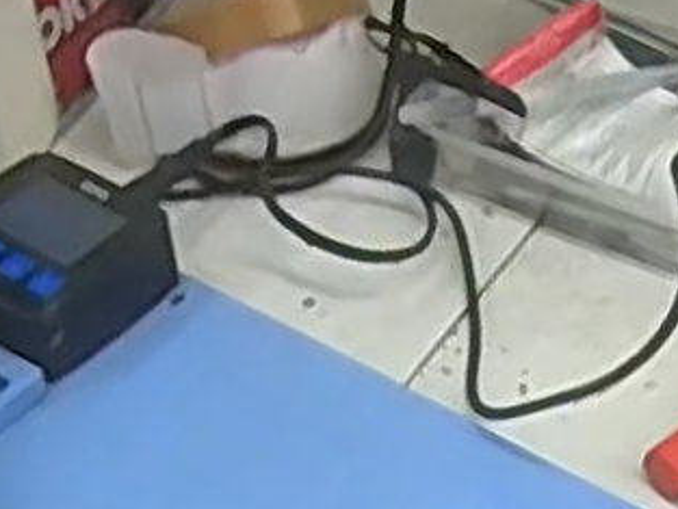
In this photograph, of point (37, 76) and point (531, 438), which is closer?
point (531, 438)

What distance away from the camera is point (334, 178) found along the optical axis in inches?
24.59

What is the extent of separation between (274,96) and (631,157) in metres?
0.140

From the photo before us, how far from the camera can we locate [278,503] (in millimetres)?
489

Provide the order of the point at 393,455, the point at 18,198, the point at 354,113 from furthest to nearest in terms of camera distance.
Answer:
the point at 354,113, the point at 18,198, the point at 393,455

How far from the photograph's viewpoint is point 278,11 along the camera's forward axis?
594 mm

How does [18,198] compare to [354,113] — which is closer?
[18,198]

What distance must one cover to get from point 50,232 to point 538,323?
17.4cm

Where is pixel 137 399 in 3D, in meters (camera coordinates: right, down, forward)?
(-0.067, 0.049, 0.522)

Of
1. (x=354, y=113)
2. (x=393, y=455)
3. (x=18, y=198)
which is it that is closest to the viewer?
(x=393, y=455)

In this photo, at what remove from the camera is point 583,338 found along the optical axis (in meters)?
0.542

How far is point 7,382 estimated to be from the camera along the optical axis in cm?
51.8

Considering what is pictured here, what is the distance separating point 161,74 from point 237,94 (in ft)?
0.096

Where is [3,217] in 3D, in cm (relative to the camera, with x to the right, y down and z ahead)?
(-11.7, -1.3, 55.2)

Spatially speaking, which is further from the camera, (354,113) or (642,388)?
(354,113)

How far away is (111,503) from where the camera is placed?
0.489 m

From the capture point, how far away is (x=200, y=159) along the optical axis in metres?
0.601

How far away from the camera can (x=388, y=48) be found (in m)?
0.624

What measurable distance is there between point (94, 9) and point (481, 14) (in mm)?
160

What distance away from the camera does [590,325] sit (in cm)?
54.6

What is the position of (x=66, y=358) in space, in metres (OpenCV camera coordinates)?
(-0.091, 0.035, 0.525)

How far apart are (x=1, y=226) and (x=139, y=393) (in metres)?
0.079

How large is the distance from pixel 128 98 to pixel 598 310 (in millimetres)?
196
